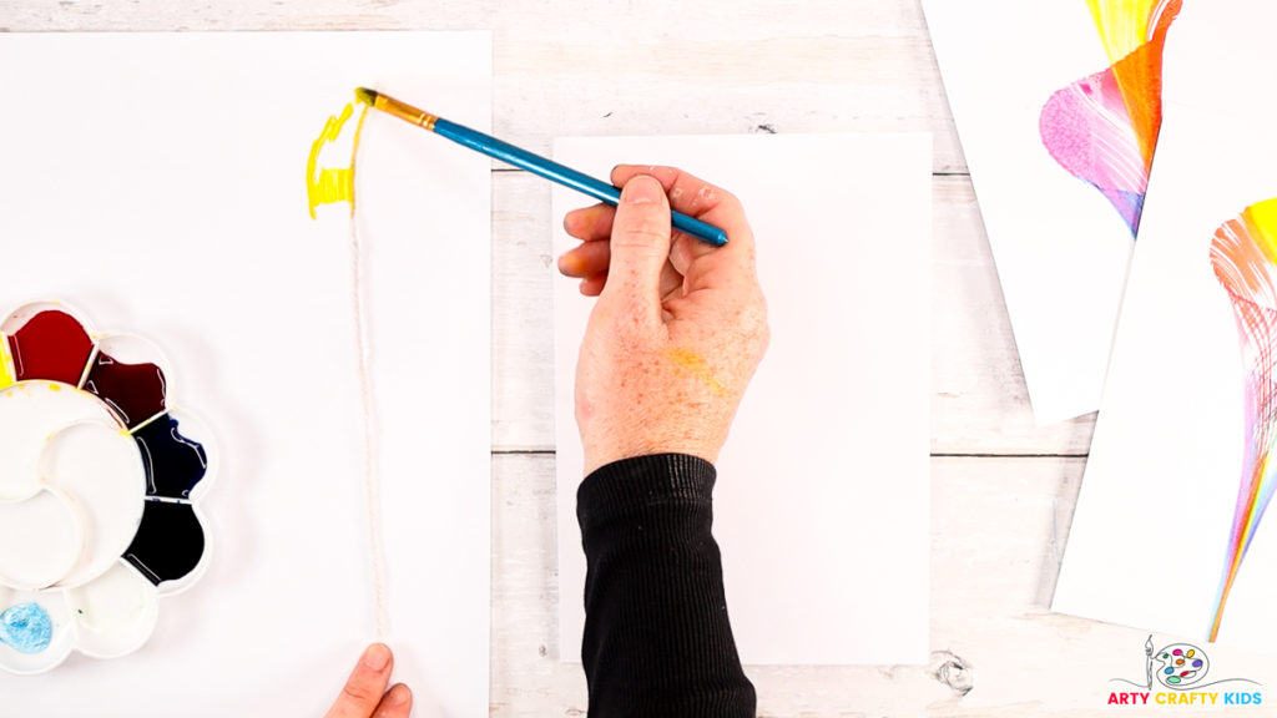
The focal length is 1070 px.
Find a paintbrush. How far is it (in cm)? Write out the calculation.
Pixel: (526, 158)
Endpoints: (356, 92), (726, 241)
Size in the image = √((726 − 356)² + (241 − 92)²) = 399 px
Actual size ≈ 20.5 cm
Depth = focal length × actual size ÷ size in the image = 1070 × 20.5 ÷ 399 = 55.0 cm
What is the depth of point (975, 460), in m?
0.61
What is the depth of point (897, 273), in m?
0.60
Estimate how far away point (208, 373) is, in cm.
59.6
